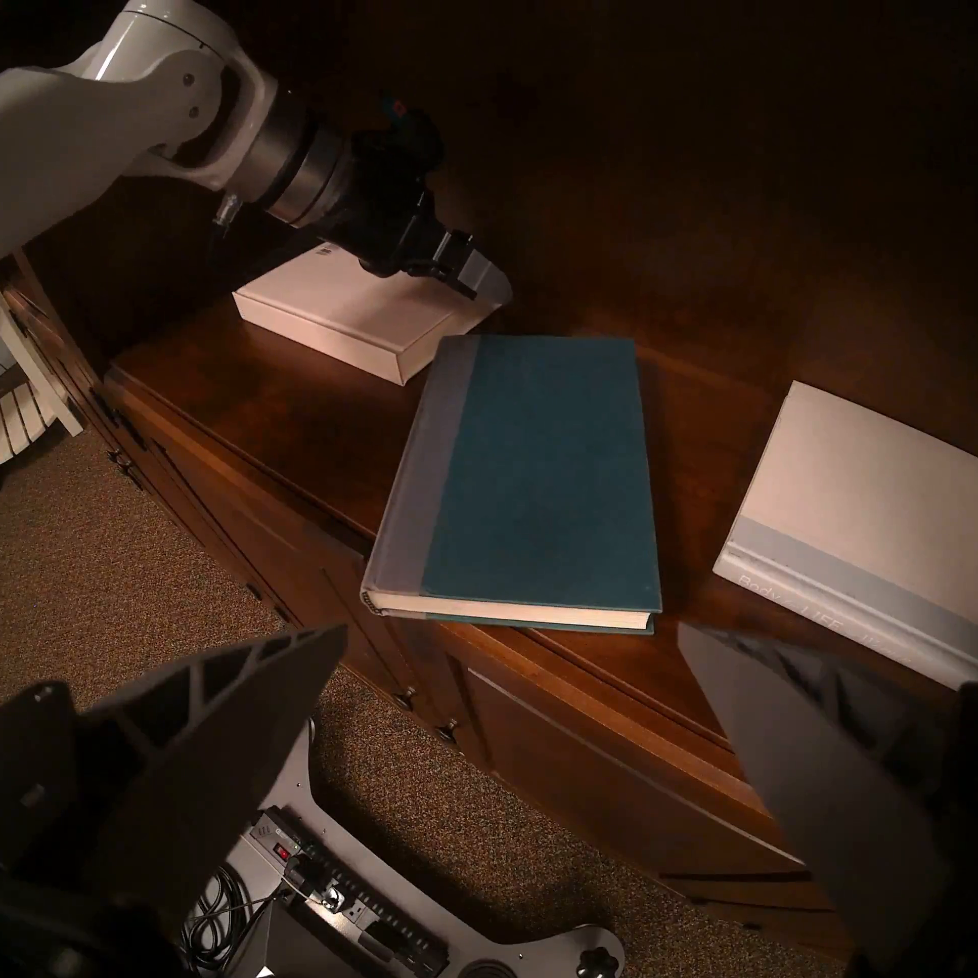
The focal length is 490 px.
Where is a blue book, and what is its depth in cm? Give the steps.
Pixel: (540, 476)
Endpoints: (397, 473), (651, 487)
Span in the image = √((651 − 397)² + (487 − 473)²) = 254 px
Actual span ≈ 16.0 cm
Distance from the camera = focal length × actual span / span in the image = 490 × 16.0 / 254 = 30.9 cm
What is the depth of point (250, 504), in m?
0.389
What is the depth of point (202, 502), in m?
0.565
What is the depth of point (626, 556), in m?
0.268
